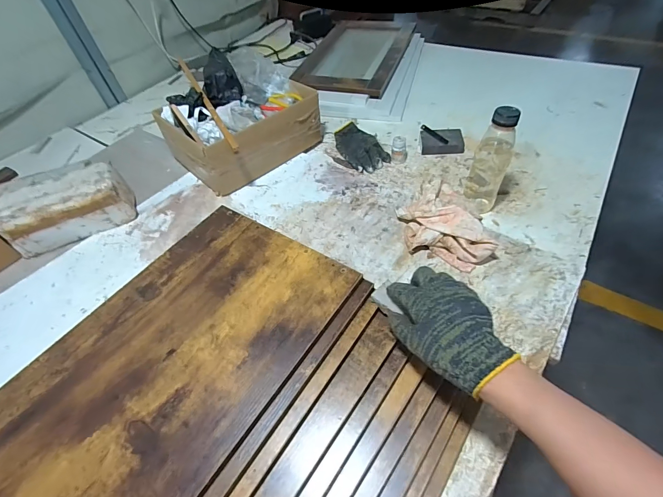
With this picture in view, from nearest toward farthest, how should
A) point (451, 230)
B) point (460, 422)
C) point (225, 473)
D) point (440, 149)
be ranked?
point (225, 473)
point (460, 422)
point (451, 230)
point (440, 149)

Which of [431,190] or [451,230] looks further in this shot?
[431,190]

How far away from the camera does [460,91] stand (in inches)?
41.52

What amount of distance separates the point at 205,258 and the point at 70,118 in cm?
95.5

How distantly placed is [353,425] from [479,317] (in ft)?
0.59

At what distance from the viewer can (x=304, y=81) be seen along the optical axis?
3.251 ft

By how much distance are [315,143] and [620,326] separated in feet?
4.72

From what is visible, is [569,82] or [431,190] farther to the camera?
[569,82]

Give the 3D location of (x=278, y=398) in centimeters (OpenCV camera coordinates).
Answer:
(-5.8, 16.1, 35.8)

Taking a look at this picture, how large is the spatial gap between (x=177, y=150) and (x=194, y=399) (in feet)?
2.12

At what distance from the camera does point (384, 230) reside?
65.5cm

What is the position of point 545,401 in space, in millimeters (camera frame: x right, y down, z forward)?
(186, 133, 292)

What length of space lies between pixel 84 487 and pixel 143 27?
4.257 feet

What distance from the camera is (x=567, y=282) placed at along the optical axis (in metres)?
0.55

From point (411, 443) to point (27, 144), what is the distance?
1284 millimetres

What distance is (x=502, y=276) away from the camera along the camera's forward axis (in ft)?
1.85

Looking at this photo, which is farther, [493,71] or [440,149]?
[493,71]

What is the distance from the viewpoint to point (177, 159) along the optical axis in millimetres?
864

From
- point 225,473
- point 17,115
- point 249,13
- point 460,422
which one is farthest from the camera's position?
point 249,13

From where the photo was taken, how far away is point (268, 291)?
438mm

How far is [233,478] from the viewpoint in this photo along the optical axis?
12.55 inches

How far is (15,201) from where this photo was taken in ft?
2.15

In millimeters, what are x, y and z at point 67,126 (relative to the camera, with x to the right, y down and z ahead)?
(-834, -384, 1046)
